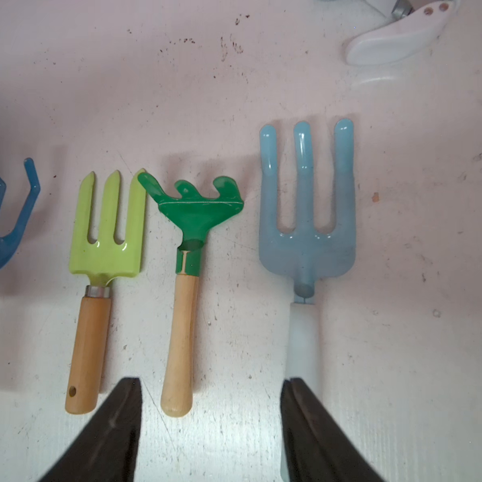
The 3D distance between the pale blue hand fork at (x=308, y=255) and the pale wooden handle at (x=86, y=370) comes to 18.3cm.
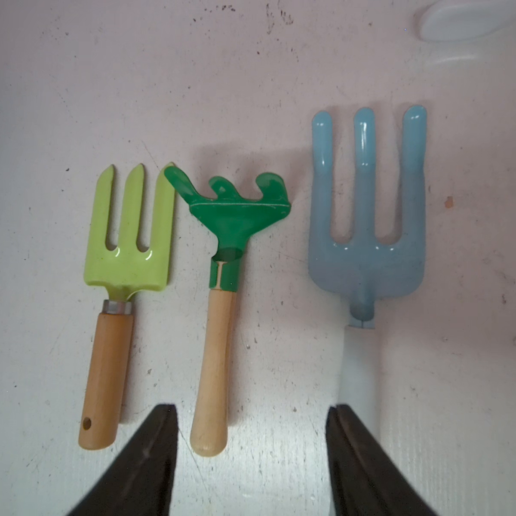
The 3D distance between the pale wooden handle at (x=115, y=325) and the pale blue hand fork at (x=364, y=269) comes to 16.4cm.
